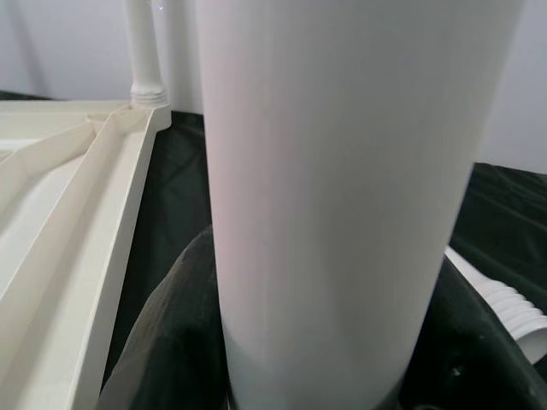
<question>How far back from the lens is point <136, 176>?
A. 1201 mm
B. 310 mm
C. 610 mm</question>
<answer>B.</answer>
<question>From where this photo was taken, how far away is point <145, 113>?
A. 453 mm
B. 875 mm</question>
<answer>A.</answer>
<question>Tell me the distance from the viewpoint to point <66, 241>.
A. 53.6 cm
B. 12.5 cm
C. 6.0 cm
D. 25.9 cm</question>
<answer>D.</answer>
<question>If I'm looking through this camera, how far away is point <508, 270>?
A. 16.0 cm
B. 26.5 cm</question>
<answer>B.</answer>
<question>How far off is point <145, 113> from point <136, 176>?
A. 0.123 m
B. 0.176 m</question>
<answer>B.</answer>
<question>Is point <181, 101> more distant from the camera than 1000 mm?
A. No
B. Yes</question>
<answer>A.</answer>
